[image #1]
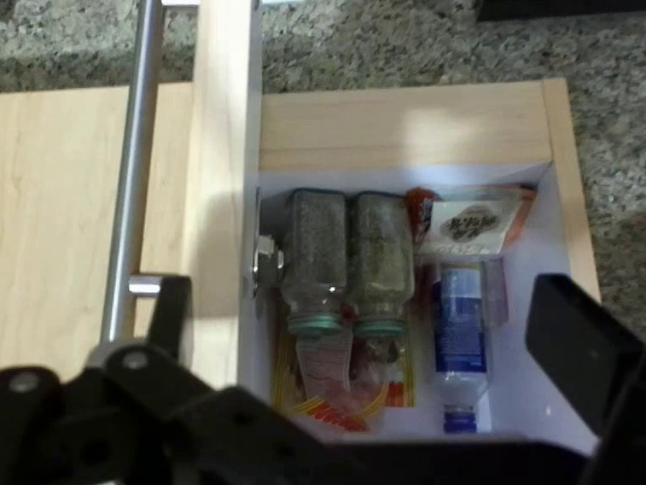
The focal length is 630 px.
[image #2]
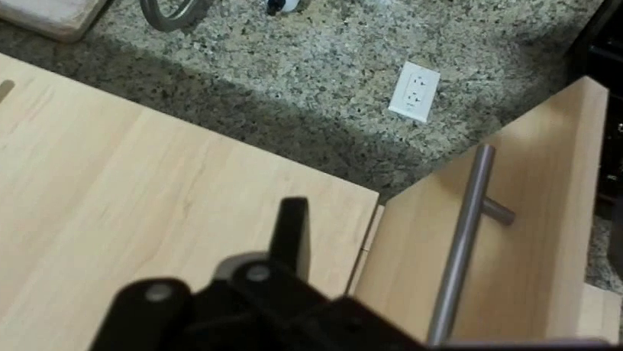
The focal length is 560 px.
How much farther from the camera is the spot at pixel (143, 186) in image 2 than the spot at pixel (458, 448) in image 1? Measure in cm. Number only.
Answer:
41.6
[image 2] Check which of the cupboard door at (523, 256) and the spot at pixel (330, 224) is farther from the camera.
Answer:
spot at pixel (330, 224)
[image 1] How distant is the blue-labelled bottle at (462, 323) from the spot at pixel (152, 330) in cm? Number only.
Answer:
55.2
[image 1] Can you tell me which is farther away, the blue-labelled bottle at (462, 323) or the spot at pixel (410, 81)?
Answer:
spot at pixel (410, 81)
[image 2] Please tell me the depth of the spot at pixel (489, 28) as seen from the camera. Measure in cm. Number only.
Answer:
106.0
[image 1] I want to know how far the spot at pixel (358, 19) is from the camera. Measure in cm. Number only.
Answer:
87.7
